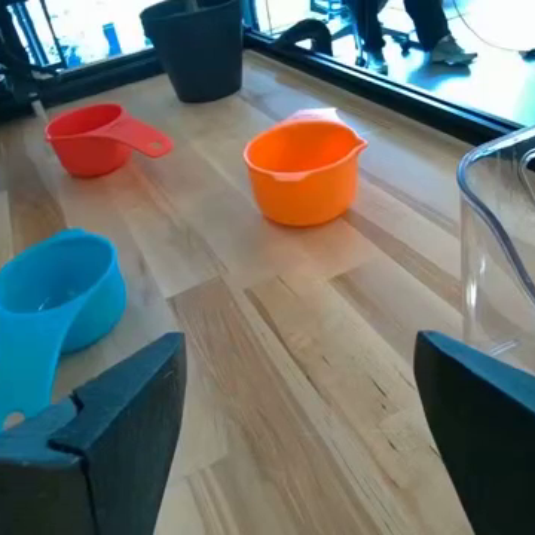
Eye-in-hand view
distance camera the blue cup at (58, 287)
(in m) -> 0.305 m
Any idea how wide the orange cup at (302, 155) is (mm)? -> 72 mm
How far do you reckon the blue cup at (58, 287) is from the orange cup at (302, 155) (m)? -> 0.197 m
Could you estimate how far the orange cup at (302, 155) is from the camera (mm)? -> 364 mm
